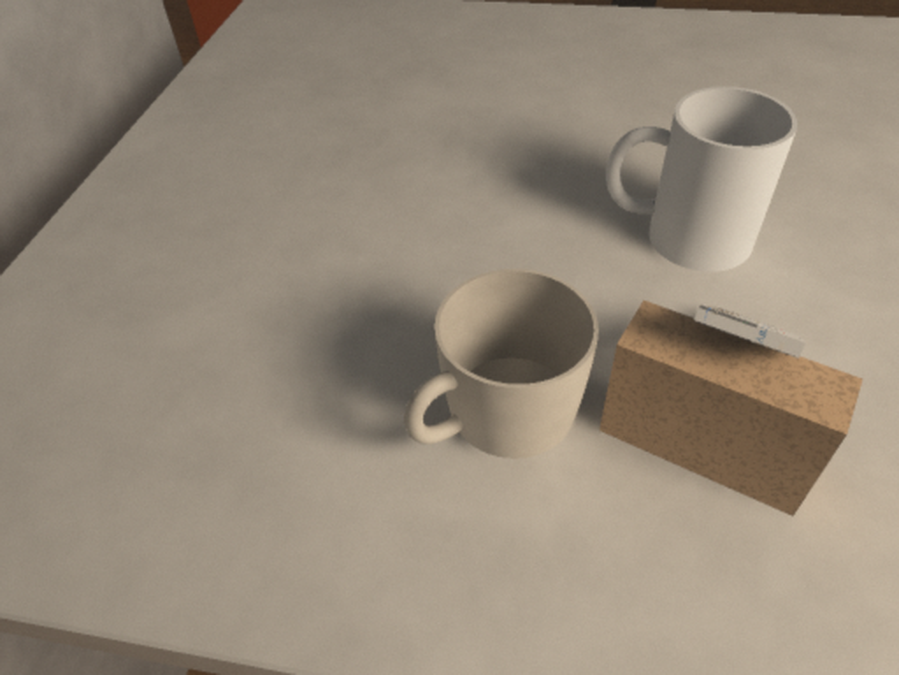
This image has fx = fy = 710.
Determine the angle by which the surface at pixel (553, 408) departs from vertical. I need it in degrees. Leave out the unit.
4
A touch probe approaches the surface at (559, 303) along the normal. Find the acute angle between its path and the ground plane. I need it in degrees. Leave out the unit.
2
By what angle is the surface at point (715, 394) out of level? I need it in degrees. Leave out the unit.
89
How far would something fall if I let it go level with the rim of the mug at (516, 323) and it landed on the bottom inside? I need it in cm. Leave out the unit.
6.9
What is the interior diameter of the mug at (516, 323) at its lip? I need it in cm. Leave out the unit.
8.2
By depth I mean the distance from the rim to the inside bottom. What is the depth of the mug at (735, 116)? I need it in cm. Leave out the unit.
9.8
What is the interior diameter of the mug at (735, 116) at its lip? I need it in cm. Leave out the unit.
6.9
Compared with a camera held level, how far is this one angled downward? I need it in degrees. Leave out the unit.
48
